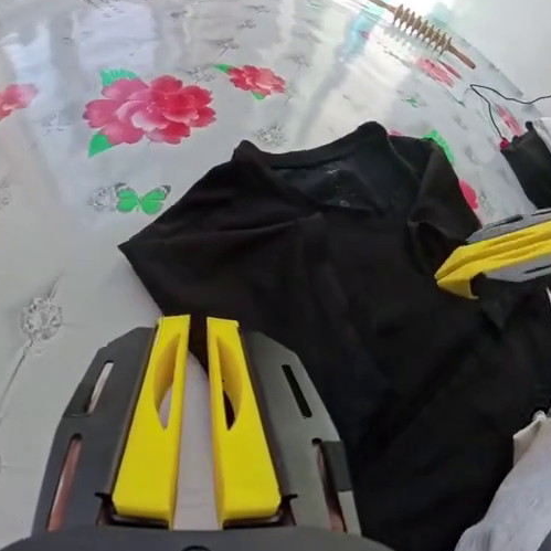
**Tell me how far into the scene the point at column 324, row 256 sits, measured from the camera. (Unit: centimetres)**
The camera is separated from the point at column 324, row 256 by 29.3 cm.

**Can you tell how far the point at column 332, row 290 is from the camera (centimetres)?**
The point at column 332, row 290 appears at a camera distance of 27.3 cm.

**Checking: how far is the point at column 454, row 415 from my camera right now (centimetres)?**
Seen from the camera, the point at column 454, row 415 lies at a depth of 27.8 cm.

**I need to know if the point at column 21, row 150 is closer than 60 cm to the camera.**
yes

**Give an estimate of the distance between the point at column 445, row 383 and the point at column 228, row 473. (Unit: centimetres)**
The distance separating the point at column 445, row 383 and the point at column 228, row 473 is roughly 30.3 cm.

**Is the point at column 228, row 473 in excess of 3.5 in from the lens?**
no

